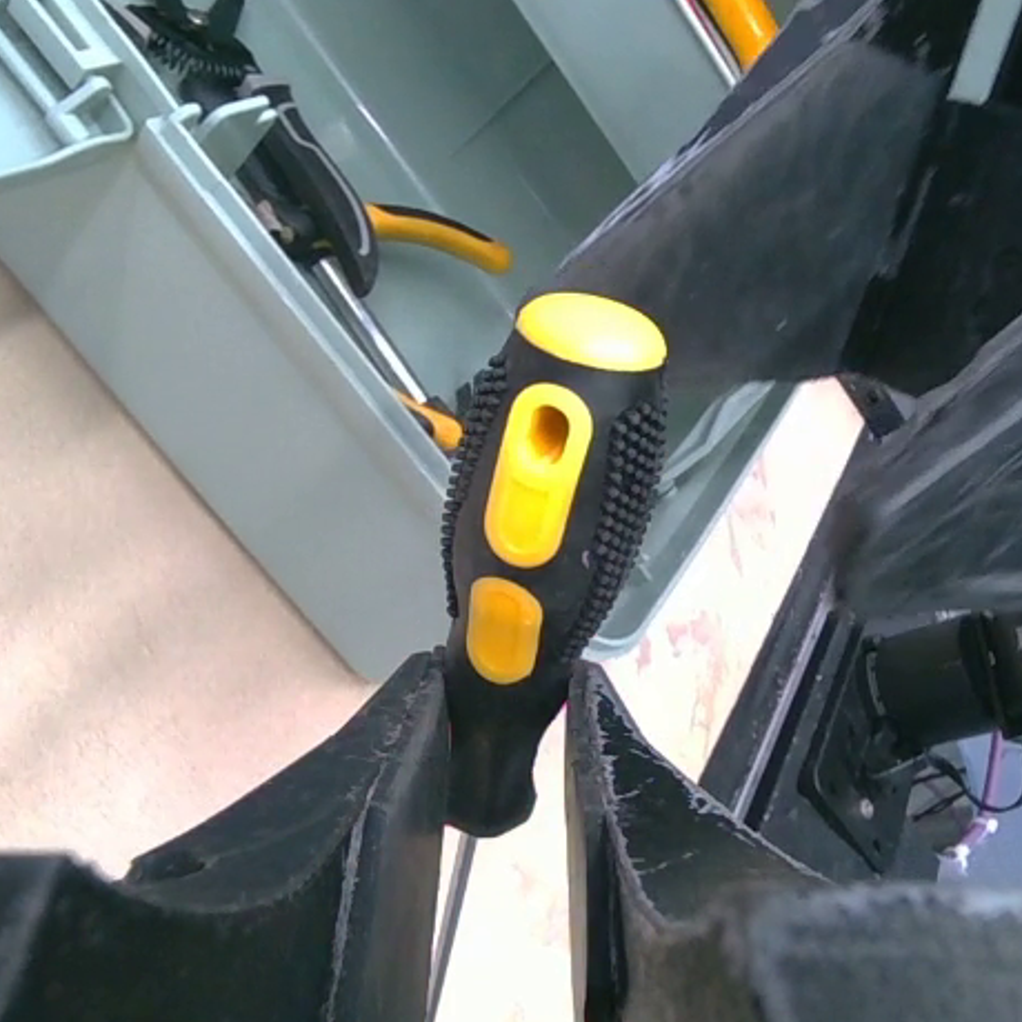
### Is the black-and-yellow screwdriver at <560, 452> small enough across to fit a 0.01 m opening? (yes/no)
No

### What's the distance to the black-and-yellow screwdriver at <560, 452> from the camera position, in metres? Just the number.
0.110

